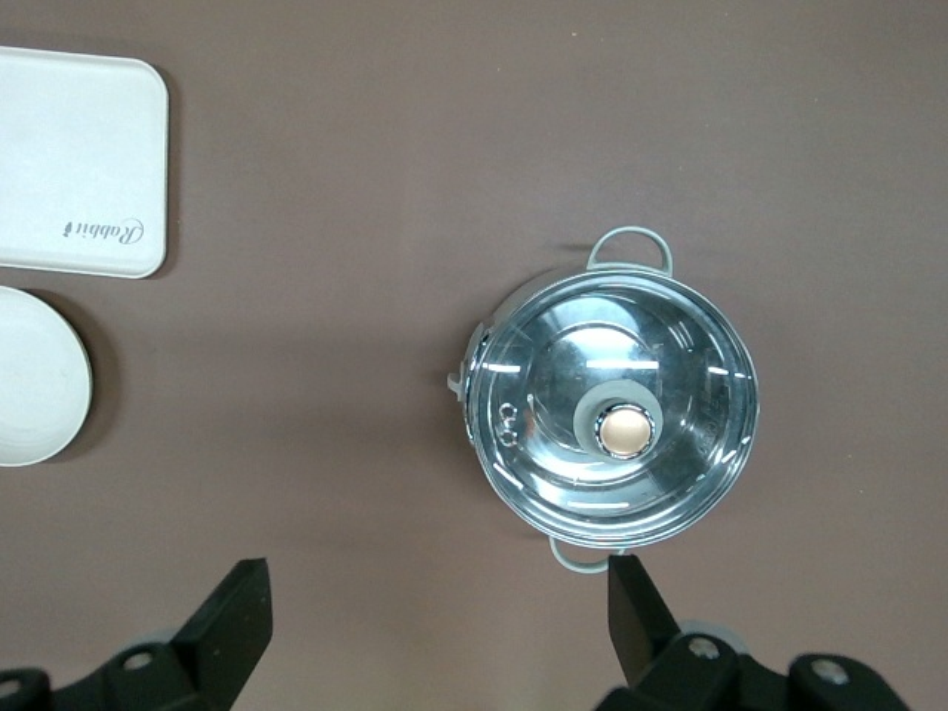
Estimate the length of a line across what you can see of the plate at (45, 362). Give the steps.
Real size ≈ 17.0 cm
Opposite edges: (45, 304), (45, 458)
Apparent size = 458 - 304 = 154 px
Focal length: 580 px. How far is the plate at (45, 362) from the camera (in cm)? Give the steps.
Distance from the camera = focal length * real size / apparent size = 580 * 17.0 / 154 = 64.0 cm
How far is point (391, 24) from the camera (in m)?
0.567
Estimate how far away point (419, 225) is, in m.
0.595
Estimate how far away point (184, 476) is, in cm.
64.6
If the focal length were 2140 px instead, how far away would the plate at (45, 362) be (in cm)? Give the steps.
Distance from the camera = focal length * real size / apparent size = 2140 * 17.0 / 154 = 236.2 cm
